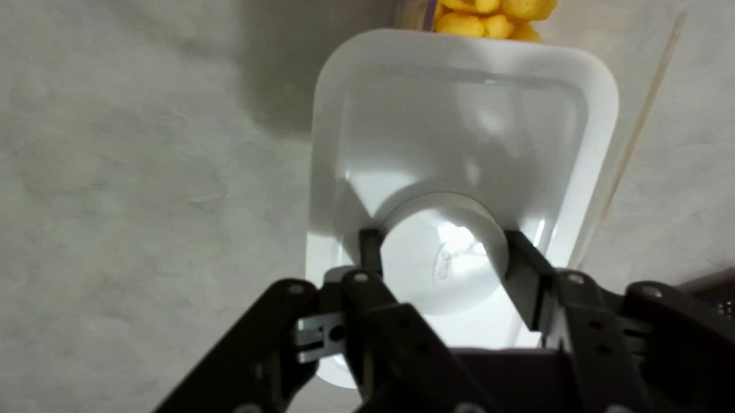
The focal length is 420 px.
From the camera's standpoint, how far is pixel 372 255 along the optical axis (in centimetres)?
14.3

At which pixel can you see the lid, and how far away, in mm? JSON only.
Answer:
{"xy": [453, 108], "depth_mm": 160}

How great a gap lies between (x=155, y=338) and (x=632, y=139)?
18.51 inches

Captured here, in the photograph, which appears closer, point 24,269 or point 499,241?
point 499,241

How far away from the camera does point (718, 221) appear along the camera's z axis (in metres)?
0.378

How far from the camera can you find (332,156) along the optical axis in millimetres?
164

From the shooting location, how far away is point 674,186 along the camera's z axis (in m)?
0.362

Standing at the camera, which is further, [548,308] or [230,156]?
[230,156]

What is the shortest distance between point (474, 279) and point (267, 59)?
22.8cm

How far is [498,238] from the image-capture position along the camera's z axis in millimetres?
164

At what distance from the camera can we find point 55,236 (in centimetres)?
36.8

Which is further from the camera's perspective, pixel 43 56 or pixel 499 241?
pixel 43 56

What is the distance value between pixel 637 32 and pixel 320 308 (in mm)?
324

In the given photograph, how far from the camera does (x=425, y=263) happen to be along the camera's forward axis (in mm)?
167

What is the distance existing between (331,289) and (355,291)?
0.039ft

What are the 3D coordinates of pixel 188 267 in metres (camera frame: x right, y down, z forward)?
(-0.163, 0.053, 0.384)

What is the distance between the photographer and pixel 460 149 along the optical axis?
0.548 ft

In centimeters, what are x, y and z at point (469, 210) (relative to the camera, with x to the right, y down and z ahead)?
(3.9, 0.1, 16.0)
